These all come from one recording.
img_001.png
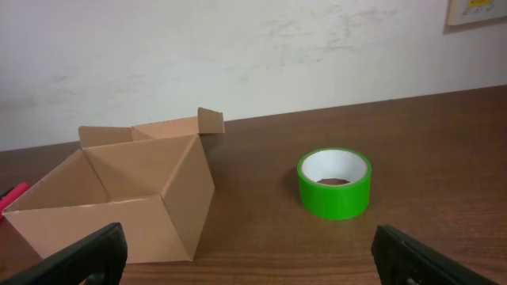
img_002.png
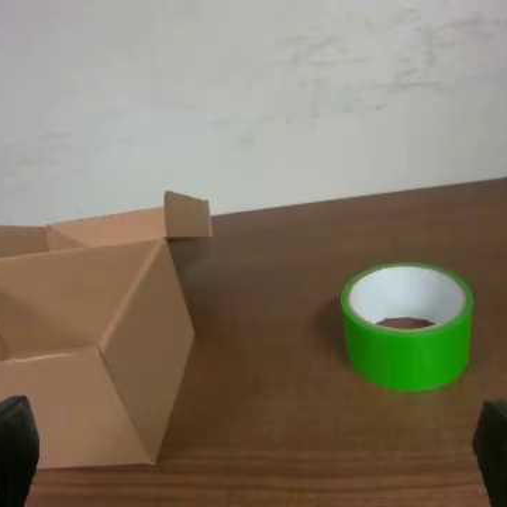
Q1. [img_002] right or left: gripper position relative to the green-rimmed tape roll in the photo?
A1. left

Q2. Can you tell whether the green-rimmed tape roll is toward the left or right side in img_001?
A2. right

